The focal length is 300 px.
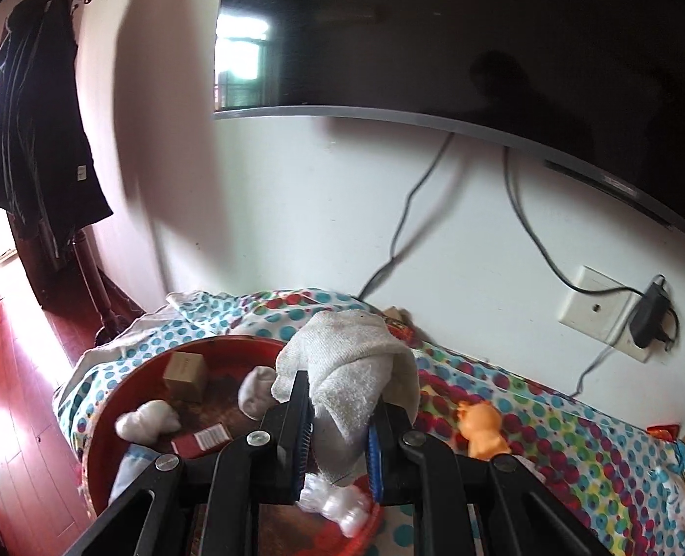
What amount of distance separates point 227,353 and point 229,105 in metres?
0.339

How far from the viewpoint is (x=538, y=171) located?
285 mm

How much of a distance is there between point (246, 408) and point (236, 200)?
41.6cm

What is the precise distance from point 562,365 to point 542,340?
0.193 ft

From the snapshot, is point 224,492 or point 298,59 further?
point 298,59

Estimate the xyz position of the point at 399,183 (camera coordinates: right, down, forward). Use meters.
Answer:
(0.076, -0.127, 0.388)

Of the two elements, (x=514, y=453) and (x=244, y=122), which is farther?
(x=244, y=122)

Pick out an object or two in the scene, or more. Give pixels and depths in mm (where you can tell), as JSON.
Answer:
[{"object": "coat", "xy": [27, 133]}, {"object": "charger", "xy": [642, 314]}, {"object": "round red tray", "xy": [102, 442], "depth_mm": 221}, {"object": "rolled white sock", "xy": [344, 363], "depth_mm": 108}, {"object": "TV", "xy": [484, 59]}]

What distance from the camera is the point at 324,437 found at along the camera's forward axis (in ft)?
0.309

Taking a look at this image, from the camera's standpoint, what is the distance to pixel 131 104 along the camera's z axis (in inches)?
24.85

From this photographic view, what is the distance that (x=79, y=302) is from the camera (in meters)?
1.355

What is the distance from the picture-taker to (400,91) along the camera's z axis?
0.239m

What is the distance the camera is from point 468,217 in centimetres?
35.7

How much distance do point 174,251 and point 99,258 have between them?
1188mm

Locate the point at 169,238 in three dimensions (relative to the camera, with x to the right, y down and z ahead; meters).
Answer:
(-0.502, -0.124, 0.777)

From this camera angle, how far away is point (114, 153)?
0.796 m

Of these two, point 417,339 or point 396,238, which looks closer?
point 396,238

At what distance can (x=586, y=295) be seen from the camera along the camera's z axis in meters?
0.296
